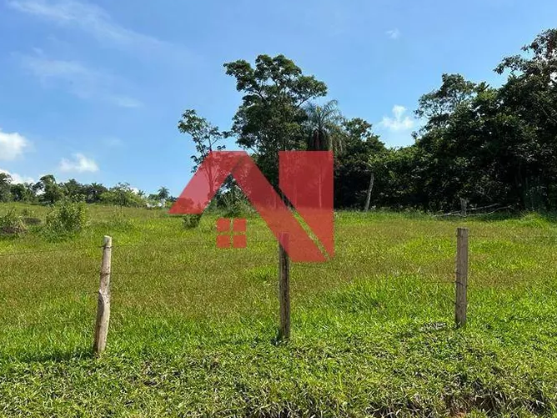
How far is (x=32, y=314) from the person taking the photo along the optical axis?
564 cm

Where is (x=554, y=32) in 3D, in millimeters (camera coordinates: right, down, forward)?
(12904, -8349, 23498)

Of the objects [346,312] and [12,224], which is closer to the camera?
[346,312]

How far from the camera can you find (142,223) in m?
18.8

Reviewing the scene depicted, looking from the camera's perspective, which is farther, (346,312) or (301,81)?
(301,81)

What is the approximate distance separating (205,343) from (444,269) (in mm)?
5268

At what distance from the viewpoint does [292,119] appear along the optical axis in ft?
105

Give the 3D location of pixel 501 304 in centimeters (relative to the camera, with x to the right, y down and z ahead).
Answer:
(273, 117, 627)

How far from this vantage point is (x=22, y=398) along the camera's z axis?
11.0 ft

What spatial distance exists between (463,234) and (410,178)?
1178 inches

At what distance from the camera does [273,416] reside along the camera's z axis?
3479 millimetres

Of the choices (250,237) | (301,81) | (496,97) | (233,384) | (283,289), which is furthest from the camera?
(301,81)

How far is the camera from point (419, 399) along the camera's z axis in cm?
374

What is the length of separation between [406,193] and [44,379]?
3269cm

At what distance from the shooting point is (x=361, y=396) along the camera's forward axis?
3.64 metres

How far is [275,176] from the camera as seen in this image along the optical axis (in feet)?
115

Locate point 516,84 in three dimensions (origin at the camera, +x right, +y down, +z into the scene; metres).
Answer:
(11.66, -6.18, 24.54)

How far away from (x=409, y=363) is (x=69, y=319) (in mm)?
3710

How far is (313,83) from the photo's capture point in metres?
32.9

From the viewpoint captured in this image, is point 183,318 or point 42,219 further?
point 42,219

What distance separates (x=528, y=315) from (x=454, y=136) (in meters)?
23.5

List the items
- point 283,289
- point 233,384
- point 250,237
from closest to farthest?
point 233,384 < point 283,289 < point 250,237

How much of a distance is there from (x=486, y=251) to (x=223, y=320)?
779 centimetres
